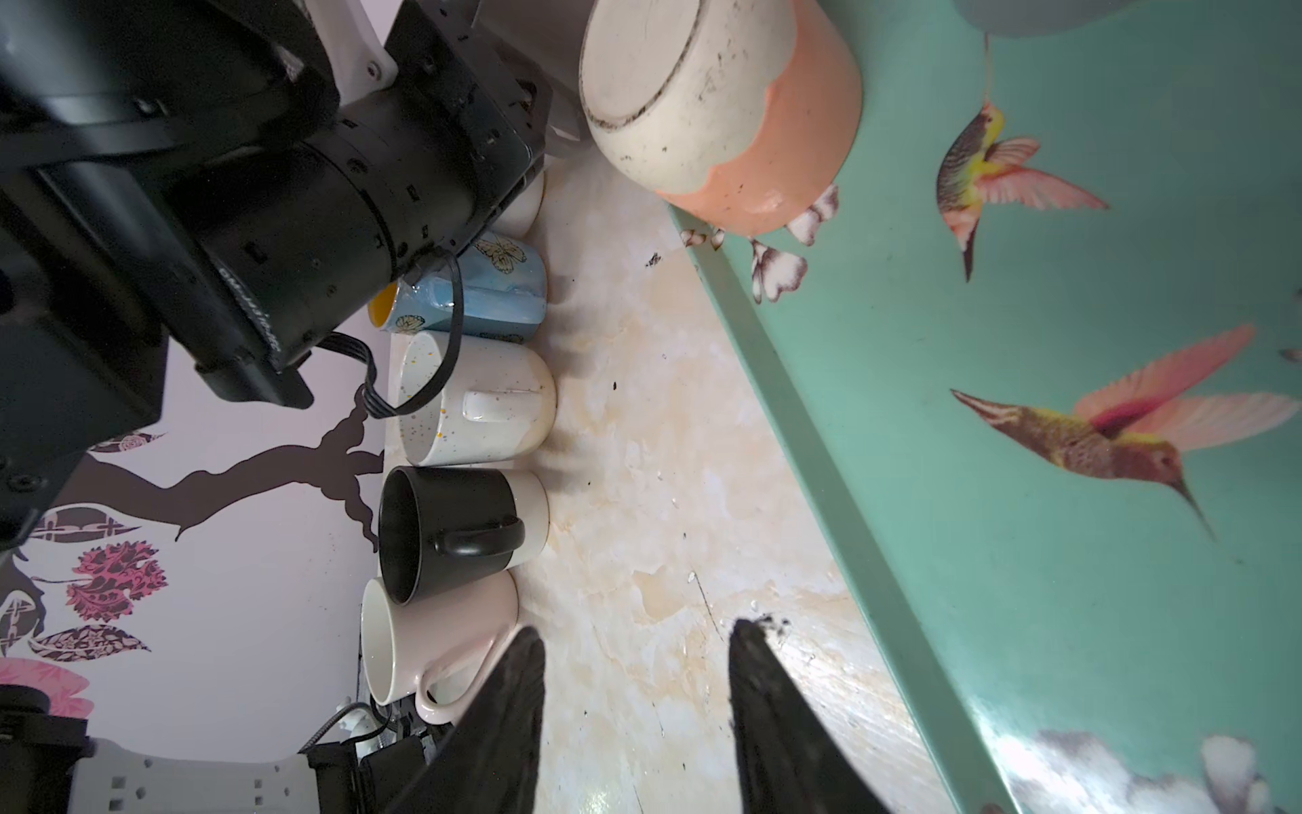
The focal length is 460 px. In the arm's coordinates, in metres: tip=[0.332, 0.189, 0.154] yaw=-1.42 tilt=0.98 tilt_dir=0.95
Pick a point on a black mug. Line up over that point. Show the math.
Black mug: pixel (463, 521)
Going straight down, the gripper lands at: (862, 556)
Offset right in the image ≈ -0.231 m
Offset up in the image ≈ 0.001 m
Image right, in the arm's axes = (cos(yaw), sin(yaw)) = (cos(-1.42), sin(-1.42)) = (0.150, -0.989)
Image up, in the arm's axes = (-sin(yaw), cos(yaw)) = (0.989, 0.150)
Move = offset right × image right + offset up × image up = -0.231 × (0.150, -0.989) + 0.001 × (0.989, 0.150) = (-0.034, 0.229) m
Target = tip + move = (0.332, 0.189) + (-0.034, 0.229) = (0.298, 0.418) m
Distance to move = √((-0.034)² + 0.229²) = 0.232 m
Lined up before the move (within 0.02 m)? 0.232 ≥ 0.02, so no
